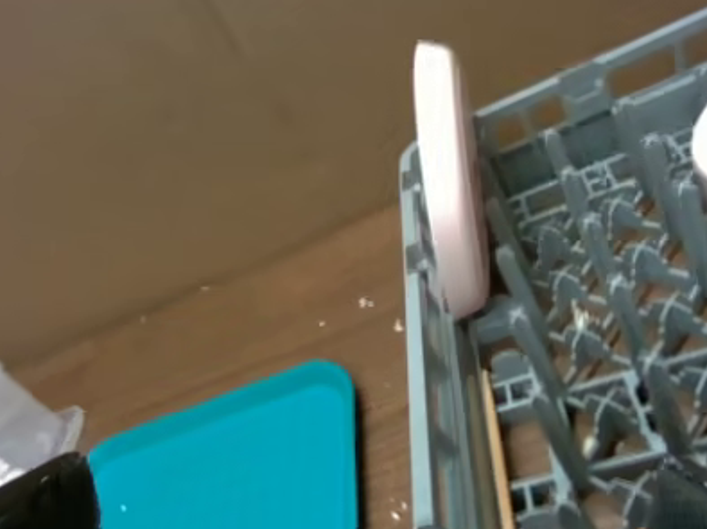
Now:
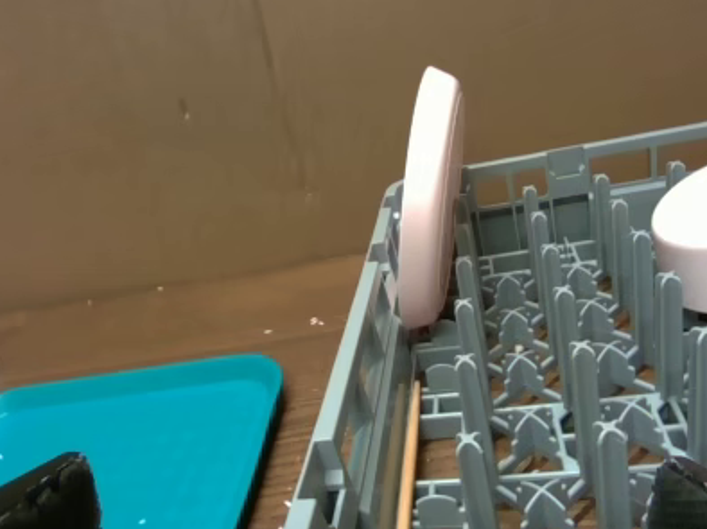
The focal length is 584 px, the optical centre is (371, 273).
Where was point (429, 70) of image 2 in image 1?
[420, 47]
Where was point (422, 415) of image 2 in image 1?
[498, 406]
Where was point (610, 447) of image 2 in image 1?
hidden
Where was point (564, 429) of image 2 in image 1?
[641, 400]
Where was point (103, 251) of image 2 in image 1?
[139, 270]
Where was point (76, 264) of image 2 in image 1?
[118, 288]
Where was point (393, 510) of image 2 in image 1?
[498, 527]
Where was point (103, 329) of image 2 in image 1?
[166, 347]
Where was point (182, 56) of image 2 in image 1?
[148, 67]
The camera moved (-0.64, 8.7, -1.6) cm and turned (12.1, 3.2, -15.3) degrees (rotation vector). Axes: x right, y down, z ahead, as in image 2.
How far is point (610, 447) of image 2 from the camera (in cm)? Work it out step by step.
Same point in image 1: hidden, so can't triangulate
Depth by eye ≈ 21.4 cm
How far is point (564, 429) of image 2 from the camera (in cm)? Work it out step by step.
Same point in image 1: (641, 400)
Lens distortion: small
Corrected for the turn = (641, 400) rotated by (-12.1, -3.2, 15.3) degrees = (561, 600)
Parallax in y = 600 − 429 = 171 px
Pixels from centre = 600 − 273 = 327 px
Depth = (focal length × move down − pixels from centre × move ahead) / parallax = (584 × 8.7 − 327 × (-1.6)) / 171 = (5080.8 − (-523.2)) / 171 = 5604 / 171 = 32.8 cm
